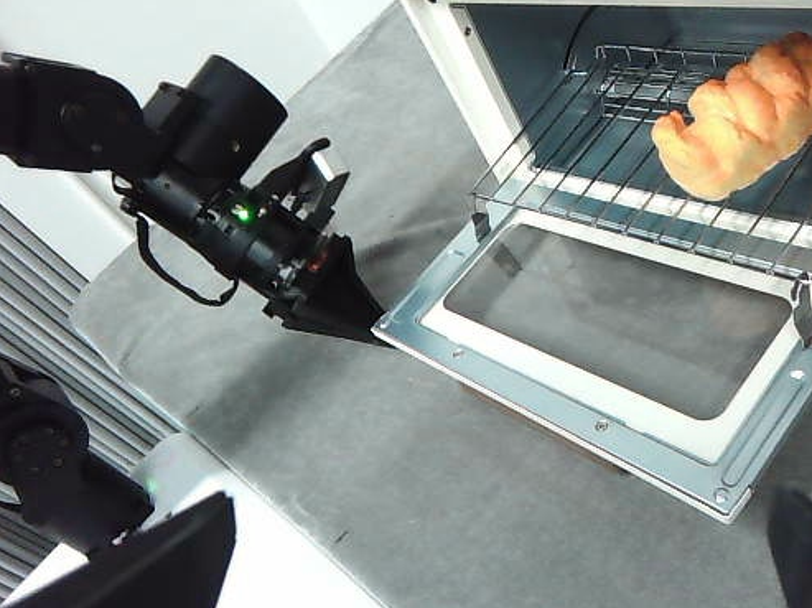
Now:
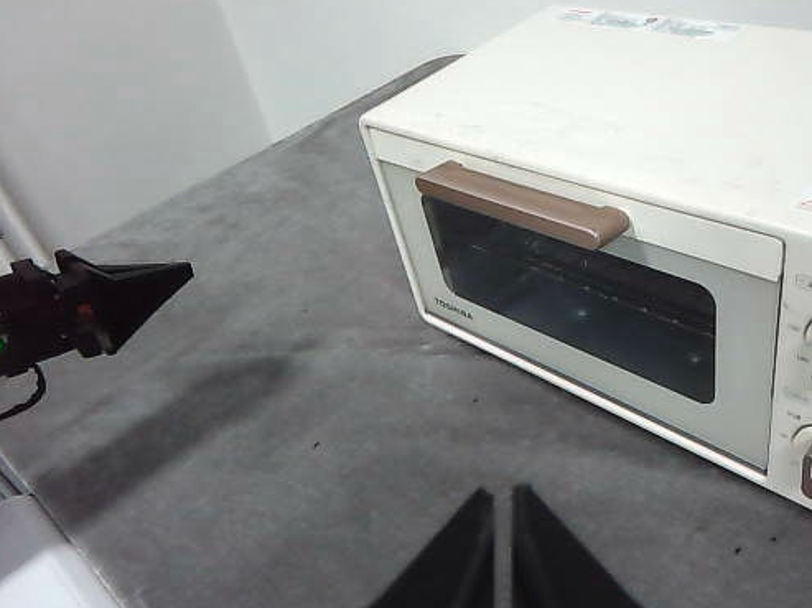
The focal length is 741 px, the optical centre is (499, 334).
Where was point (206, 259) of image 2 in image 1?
hidden
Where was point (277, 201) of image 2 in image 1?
[346, 116]
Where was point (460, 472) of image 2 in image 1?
[567, 340]
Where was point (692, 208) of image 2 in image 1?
out of view
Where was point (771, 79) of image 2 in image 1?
out of view
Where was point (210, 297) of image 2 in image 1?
hidden
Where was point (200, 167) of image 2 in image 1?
hidden
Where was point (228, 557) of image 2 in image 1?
[366, 455]
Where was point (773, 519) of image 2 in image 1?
out of view
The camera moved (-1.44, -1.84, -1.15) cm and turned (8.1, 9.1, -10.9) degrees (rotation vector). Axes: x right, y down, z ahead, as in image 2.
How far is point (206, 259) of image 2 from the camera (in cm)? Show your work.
Same point in image 1: hidden, so can't triangulate
Depth: about 78.4 cm
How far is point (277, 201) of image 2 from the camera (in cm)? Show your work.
Same point in image 1: (346, 116)
Lens distortion: small
With the camera's turn undone = (346, 116) rotated by (-8.1, -9.1, 10.9) degrees = (262, 183)
Parallax in y = 183 - 201 = -18 px
Pixels from centre = 183 - 334 = -151 px
Depth = (focal length * move down - pixels from centre * move ahead) / parallax = (741 * (-1.84) - (-151) * (-1.15)) / (-18) = (-1363.44 - 173.65) / (-18) = -1537.09 / (-18) = 85.4 cm
